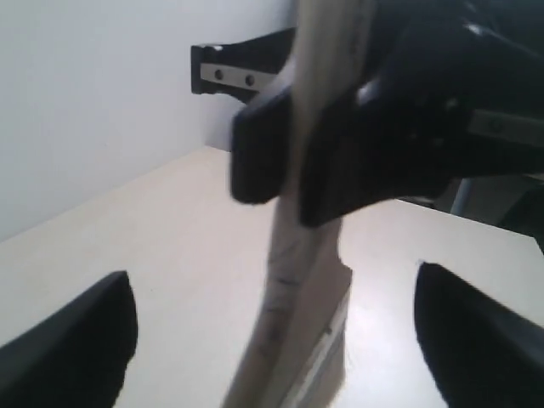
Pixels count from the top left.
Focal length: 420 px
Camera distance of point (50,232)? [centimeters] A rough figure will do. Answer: ~54 cm
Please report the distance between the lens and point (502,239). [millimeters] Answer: ~788 mm
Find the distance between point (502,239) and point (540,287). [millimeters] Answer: ~162 mm
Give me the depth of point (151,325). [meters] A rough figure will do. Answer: ~0.42 m
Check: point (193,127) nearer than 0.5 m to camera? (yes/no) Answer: No
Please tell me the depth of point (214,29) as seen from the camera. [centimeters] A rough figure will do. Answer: ~81 cm
